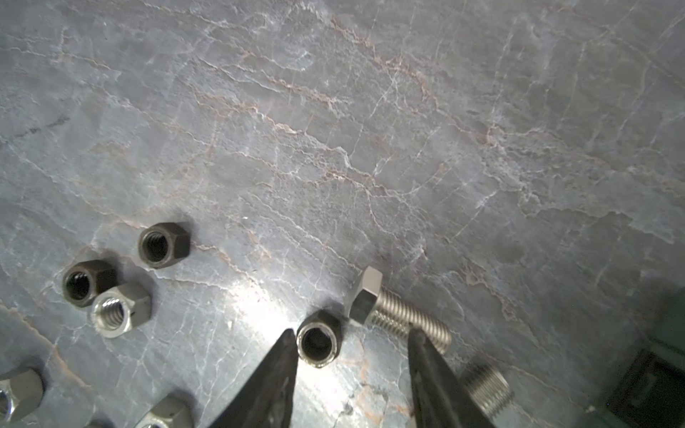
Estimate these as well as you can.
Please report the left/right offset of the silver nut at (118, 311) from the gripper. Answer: 13cm to the left.
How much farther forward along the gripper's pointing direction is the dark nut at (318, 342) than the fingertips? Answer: Approx. 2cm.
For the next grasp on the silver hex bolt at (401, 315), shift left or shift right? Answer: Right.
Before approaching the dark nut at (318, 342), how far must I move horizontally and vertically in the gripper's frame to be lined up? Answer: 2cm to the left / 3cm down.
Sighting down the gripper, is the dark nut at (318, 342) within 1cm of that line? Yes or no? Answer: No.
